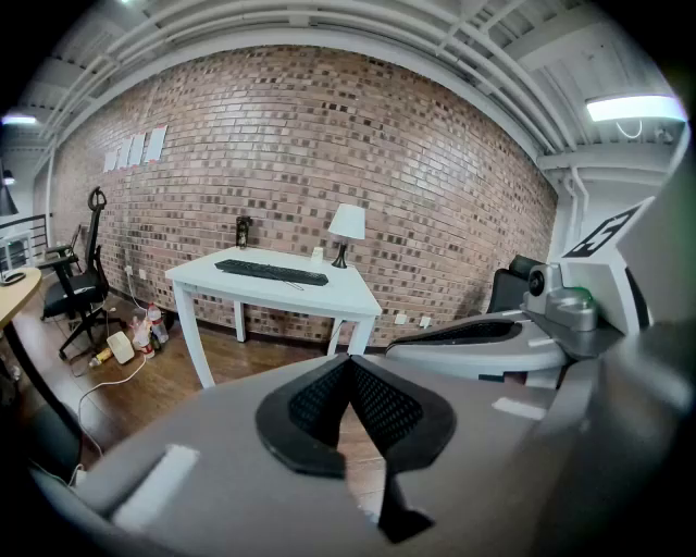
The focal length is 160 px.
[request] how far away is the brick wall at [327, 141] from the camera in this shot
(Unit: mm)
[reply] 847 millimeters.
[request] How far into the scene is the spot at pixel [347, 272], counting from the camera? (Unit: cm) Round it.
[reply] 90 centimeters.
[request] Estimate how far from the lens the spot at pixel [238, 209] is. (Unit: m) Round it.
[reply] 0.90 meters.
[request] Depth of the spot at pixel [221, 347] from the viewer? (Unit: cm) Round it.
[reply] 104 centimeters.
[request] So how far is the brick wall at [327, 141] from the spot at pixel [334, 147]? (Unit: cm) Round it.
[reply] 5 centimeters.
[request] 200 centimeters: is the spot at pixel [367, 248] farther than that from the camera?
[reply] No.
